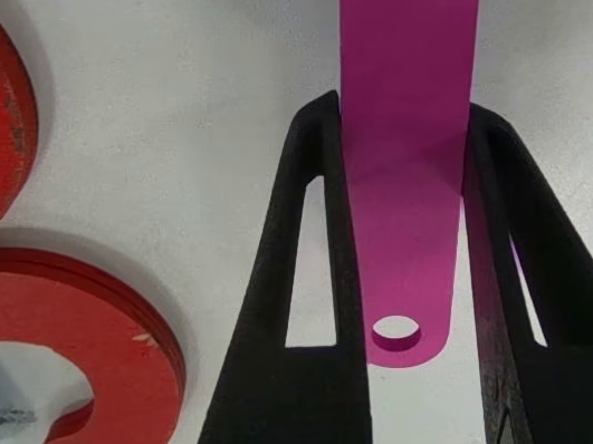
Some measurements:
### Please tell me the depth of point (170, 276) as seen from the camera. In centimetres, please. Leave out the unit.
16.3

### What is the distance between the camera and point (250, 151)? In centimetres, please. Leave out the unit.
14.4

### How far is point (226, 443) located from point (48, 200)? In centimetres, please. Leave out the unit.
9.4

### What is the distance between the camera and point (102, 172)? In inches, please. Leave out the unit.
5.8

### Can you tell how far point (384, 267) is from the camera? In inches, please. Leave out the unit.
5.0

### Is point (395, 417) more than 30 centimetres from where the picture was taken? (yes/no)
No

